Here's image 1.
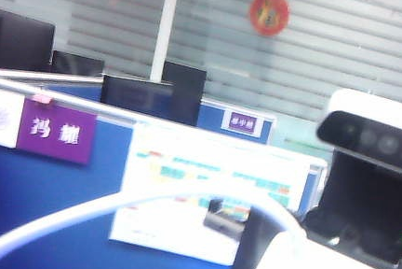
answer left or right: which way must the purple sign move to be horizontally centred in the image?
right
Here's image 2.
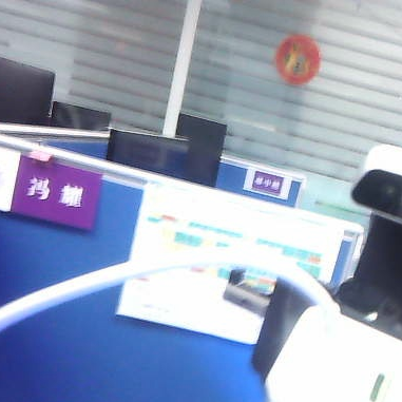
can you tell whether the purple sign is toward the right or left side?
left
